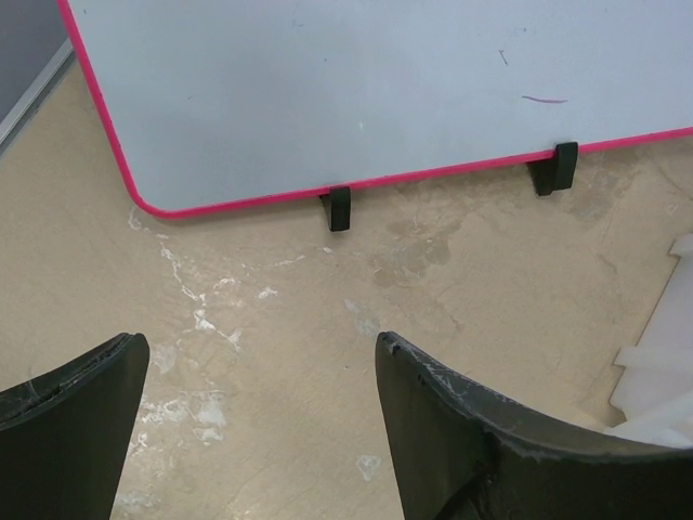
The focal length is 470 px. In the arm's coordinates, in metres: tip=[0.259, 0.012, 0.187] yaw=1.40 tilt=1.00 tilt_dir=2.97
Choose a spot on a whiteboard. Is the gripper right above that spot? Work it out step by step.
Whiteboard: at (271, 100)
Where the gripper would land: (270, 344)
Error right in the image ≈ 0.000 m
Error up in the image ≈ 0.139 m
Image right, in the arm's axes = (cos(yaw), sin(yaw)) = (cos(1.40), sin(1.40)) = (0.170, 0.985)
Image up, in the arm's axes = (-sin(yaw), cos(yaw)) = (-0.985, 0.170)
Move = error right × image right + error up × image up = 0.000 × (0.170, 0.985) + 0.139 × (-0.985, 0.170) = (-0.137, 0.024) m
Goal = tip + move = (0.259, 0.012) + (-0.137, 0.024) = (0.122, 0.036) m
Length of the move = √((-0.137)² + 0.024²) = 0.139 m
Lined up (within 0.02 m)? 0.139 ≥ 0.02, so no
